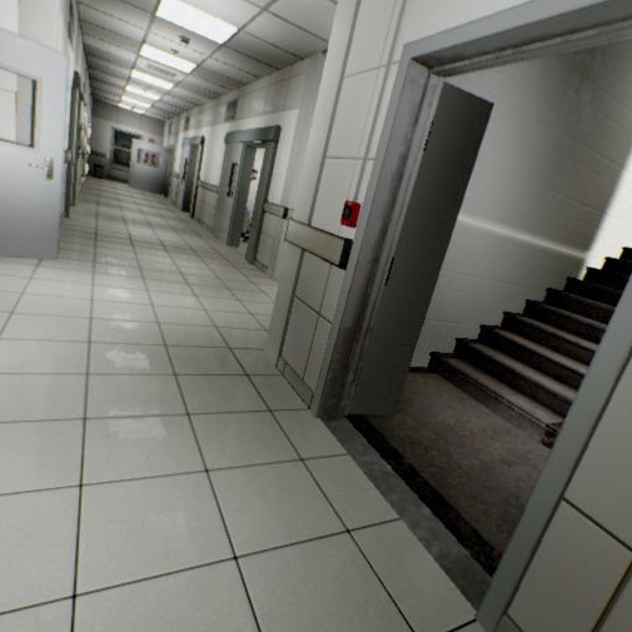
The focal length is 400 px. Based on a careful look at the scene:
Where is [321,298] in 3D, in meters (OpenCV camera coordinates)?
(0.04, -0.11, 2.71)

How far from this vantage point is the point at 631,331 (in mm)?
1078

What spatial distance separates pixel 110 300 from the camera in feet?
12.6

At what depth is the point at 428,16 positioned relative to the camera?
6.55ft

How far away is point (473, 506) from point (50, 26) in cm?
556

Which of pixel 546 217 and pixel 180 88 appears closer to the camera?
pixel 546 217

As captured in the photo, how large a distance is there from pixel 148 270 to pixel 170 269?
15.3 inches

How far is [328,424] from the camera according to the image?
8.33ft

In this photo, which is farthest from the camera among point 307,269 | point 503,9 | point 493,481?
point 307,269

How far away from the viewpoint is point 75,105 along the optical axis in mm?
7015

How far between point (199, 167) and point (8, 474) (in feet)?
38.6

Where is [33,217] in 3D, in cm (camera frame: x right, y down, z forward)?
(-291, -101, 434)

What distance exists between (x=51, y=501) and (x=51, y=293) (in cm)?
265

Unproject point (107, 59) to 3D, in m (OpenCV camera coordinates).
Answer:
(-4.86, -6.00, 9.90)

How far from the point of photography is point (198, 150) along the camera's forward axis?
12.3m

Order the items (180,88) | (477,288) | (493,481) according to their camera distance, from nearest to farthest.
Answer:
(493,481) < (477,288) < (180,88)

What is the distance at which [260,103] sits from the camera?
7.86 m

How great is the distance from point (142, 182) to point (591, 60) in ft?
60.3

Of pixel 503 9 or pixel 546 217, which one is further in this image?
pixel 546 217

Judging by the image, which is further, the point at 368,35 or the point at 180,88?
the point at 180,88

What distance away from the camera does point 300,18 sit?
15.9 ft

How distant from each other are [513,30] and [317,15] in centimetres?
394

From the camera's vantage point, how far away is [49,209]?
174 inches
